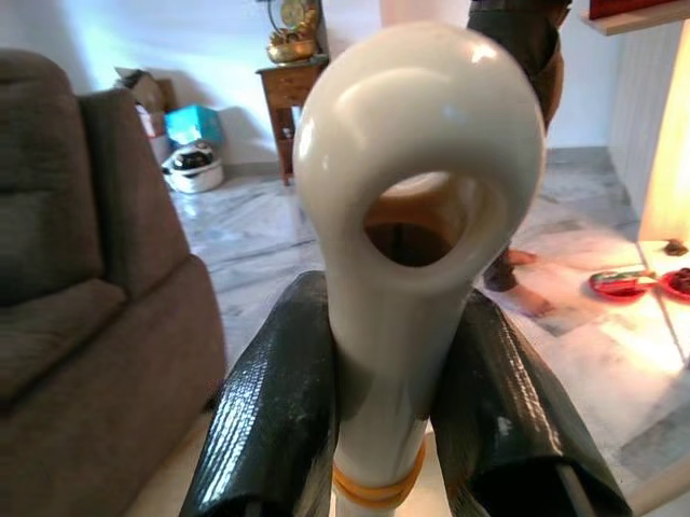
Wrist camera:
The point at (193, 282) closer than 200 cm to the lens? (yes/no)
Yes
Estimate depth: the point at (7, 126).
74.7 cm
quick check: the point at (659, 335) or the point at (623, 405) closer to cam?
The point at (623, 405)
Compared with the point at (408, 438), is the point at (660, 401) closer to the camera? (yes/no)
No
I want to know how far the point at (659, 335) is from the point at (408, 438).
145.5 cm
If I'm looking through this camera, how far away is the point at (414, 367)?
7.0 cm
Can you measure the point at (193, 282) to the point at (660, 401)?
114.7 cm
